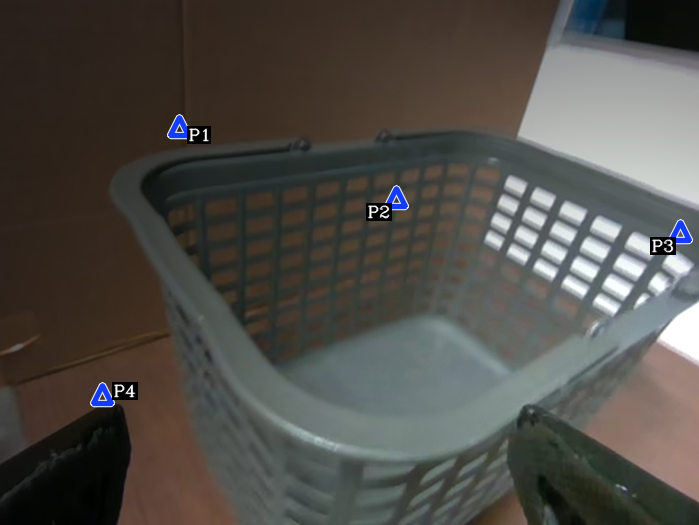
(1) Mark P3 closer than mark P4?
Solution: Yep.
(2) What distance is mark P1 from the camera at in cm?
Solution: 46
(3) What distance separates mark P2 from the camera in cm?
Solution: 51
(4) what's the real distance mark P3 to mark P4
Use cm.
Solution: 57
